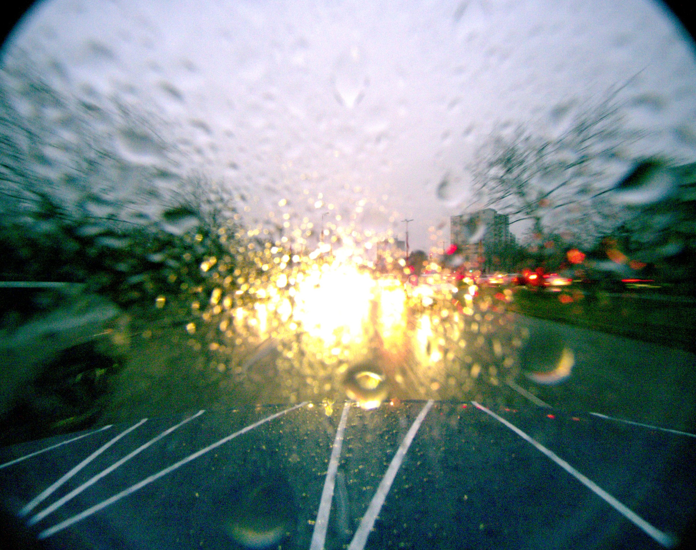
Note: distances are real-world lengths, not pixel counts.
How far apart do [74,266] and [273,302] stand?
1136 cm

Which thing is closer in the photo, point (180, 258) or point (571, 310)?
point (571, 310)

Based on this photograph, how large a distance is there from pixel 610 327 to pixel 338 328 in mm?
7482

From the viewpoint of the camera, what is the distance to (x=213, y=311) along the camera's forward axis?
1263 centimetres

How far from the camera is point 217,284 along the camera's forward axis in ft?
77.2

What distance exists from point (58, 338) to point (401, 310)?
10.1 meters

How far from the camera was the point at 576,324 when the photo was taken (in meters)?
6.74

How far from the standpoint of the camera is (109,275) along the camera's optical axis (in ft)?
43.9

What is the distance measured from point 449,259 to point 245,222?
4738cm

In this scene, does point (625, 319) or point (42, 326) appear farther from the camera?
point (625, 319)

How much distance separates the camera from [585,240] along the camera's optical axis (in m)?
34.9

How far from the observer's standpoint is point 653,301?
34.5 ft

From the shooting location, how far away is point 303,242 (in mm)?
63375

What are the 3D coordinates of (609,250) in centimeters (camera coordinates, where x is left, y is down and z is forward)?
(-3711, -384, 3483)

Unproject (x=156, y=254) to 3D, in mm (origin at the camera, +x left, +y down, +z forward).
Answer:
(14925, -1769, 18906)

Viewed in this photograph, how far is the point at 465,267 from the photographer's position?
5821 centimetres

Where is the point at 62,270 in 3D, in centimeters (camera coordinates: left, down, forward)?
(1549, -38, 1321)

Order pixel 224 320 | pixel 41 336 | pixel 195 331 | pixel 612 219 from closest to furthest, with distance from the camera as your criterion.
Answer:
pixel 41 336
pixel 195 331
pixel 224 320
pixel 612 219

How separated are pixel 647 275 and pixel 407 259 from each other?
31887 mm

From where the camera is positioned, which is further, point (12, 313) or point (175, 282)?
point (175, 282)

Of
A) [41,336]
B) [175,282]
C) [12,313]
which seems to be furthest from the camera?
[175,282]

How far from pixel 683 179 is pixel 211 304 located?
6931 cm

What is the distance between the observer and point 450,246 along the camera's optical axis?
2327 inches
